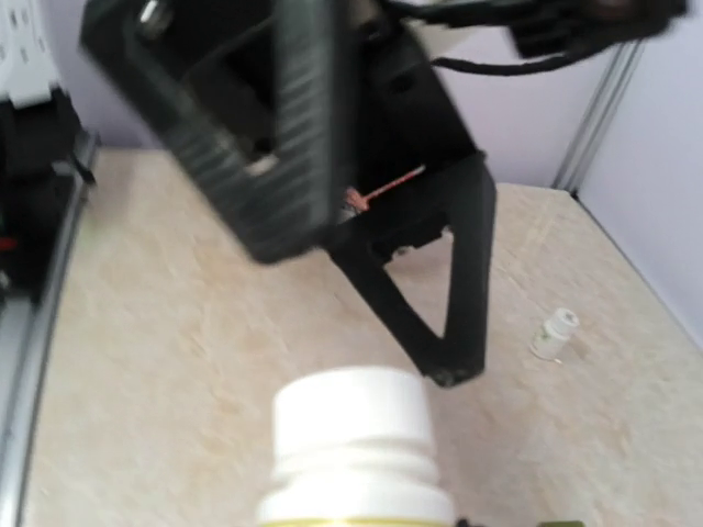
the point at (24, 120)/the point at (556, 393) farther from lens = The point at (556, 393)
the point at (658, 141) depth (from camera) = 73.9 centimeters
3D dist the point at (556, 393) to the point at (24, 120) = 52.8 centimeters
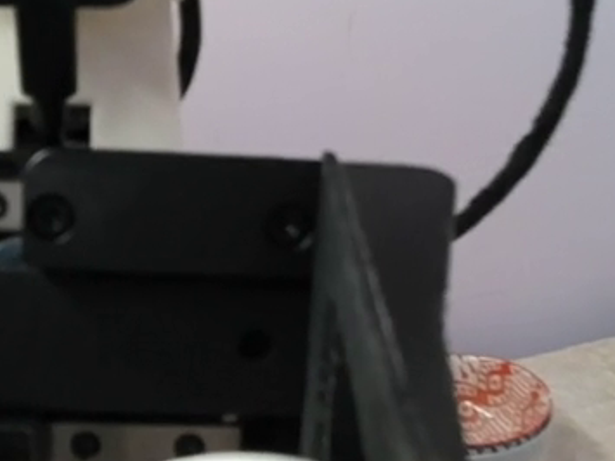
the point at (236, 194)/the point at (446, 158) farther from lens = The point at (446, 158)
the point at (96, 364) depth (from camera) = 14.7 centimeters
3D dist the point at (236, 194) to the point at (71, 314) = 3.4 centimeters
